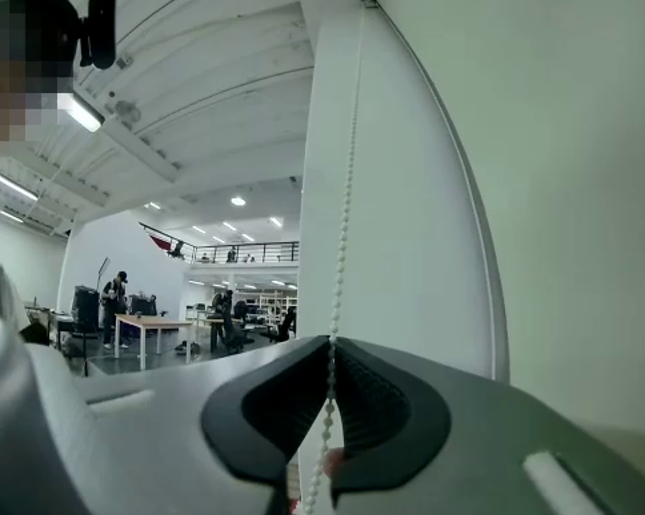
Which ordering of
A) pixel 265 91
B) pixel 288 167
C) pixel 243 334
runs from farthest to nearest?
pixel 243 334 → pixel 288 167 → pixel 265 91

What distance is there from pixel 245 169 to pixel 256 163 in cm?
11.7

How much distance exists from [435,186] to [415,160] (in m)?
0.045

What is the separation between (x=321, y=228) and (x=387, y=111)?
214 mm

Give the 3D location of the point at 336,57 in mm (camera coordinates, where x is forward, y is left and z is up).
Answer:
(326, -23, 439)

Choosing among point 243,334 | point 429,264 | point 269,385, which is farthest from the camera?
point 243,334

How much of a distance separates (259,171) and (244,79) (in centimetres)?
77.7

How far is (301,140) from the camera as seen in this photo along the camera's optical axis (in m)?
1.550

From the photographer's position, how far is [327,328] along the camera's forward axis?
202 mm

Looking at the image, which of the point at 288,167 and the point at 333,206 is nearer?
the point at 333,206

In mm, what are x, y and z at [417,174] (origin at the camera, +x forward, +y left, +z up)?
(218, -116, 101)

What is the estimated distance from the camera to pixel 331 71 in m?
0.313

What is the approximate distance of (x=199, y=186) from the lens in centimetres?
184.5

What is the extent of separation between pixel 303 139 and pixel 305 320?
67.03 inches

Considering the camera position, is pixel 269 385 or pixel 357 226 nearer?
pixel 269 385

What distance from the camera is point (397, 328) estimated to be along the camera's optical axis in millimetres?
187

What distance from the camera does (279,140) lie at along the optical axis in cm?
154.6

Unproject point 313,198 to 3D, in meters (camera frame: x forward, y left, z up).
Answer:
(0.243, 0.011, 0.073)

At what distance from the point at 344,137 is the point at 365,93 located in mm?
112

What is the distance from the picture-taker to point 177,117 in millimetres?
1213

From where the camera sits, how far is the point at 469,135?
0.201m

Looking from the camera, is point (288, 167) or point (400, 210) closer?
point (400, 210)

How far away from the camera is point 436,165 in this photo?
0.704 ft
